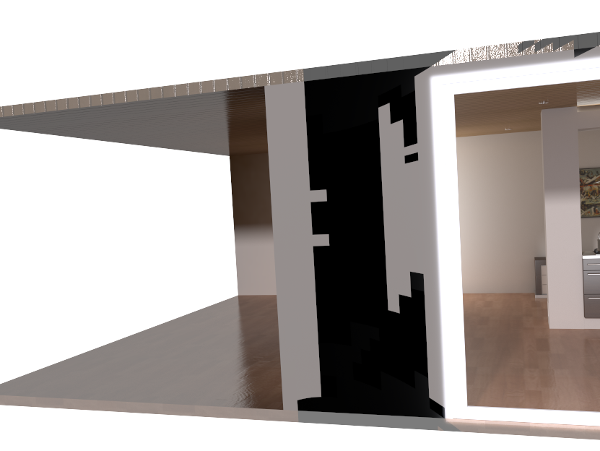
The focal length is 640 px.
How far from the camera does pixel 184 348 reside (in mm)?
7962

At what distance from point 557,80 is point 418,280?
5.81 ft

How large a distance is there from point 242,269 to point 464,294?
421cm

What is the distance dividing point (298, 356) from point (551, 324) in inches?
160

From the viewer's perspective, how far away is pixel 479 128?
9655 millimetres

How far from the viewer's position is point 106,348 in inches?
326

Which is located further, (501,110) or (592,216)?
(592,216)

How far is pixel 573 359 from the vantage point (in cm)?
640

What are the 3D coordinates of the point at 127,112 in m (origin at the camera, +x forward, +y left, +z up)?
(6.28, 1.68, 1.10)

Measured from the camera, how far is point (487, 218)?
10900 millimetres

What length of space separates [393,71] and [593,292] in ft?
14.4

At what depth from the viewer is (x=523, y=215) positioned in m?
10.7

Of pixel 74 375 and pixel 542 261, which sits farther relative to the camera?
pixel 542 261

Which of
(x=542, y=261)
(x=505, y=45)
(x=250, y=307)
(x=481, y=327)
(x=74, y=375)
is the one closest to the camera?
(x=505, y=45)

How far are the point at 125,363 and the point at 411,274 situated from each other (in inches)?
155

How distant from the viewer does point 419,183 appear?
193 inches

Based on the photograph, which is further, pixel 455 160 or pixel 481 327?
pixel 481 327

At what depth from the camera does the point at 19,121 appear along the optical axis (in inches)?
255

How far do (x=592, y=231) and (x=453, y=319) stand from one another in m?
6.58

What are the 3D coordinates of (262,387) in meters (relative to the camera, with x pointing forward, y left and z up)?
(6.08, 0.36, -1.54)

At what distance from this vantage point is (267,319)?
9634mm

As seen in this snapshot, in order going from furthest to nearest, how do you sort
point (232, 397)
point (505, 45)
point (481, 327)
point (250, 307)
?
point (250, 307) > point (481, 327) > point (232, 397) > point (505, 45)

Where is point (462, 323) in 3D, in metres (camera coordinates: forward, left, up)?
(4.88, -1.25, -0.75)
